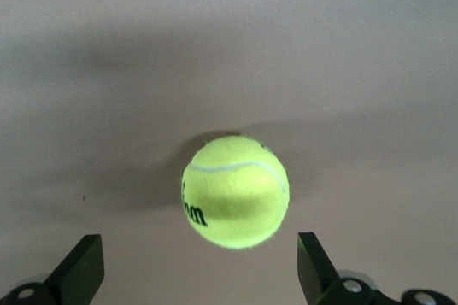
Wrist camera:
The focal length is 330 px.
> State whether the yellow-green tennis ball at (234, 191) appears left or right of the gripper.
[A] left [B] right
B
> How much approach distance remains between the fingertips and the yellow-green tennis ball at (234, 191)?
16 millimeters
